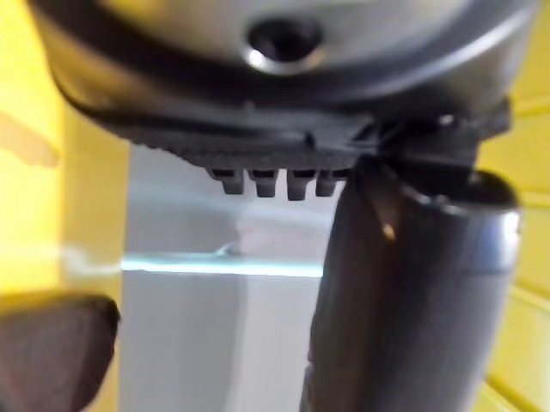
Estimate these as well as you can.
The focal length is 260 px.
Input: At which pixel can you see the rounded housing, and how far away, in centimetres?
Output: 172,77, 4.6 cm
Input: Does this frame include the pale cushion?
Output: Nope
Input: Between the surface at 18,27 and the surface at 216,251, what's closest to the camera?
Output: The surface at 18,27
